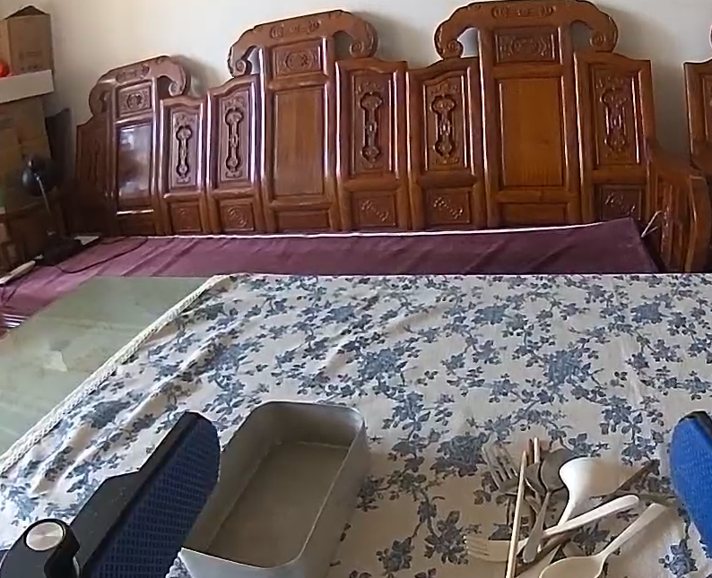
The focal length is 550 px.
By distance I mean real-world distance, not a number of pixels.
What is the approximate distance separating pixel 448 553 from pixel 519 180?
1237 millimetres

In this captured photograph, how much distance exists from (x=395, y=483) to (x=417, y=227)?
1166 millimetres

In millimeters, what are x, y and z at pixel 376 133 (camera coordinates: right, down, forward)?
(53, -461, 1597)

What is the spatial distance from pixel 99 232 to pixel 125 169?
28.1cm

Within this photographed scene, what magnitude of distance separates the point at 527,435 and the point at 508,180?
1082 mm

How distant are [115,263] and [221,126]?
574 mm

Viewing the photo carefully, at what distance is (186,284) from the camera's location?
3.564 ft

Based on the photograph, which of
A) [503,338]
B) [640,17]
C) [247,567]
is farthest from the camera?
[640,17]

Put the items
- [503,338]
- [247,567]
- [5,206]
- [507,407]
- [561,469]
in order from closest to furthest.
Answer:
[247,567]
[561,469]
[507,407]
[503,338]
[5,206]

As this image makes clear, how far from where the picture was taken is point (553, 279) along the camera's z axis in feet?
2.844

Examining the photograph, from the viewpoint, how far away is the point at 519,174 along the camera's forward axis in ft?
4.808

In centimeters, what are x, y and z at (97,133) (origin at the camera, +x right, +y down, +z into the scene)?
(-106.4, -60.0, 199.7)

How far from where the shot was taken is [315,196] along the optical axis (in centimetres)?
169.8

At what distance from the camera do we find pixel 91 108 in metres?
1.988

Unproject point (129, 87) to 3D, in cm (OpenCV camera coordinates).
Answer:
(-89.0, -74.6, 189.1)

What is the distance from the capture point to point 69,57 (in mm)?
1988

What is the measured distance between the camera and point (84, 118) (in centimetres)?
206.0

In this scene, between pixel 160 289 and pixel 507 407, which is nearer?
pixel 507 407

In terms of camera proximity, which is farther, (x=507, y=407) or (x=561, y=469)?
(x=507, y=407)

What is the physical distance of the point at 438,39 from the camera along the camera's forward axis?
1474mm

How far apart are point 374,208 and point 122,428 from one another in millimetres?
1137

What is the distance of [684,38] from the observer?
1.248 meters

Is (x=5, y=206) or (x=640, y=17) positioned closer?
(x=640, y=17)
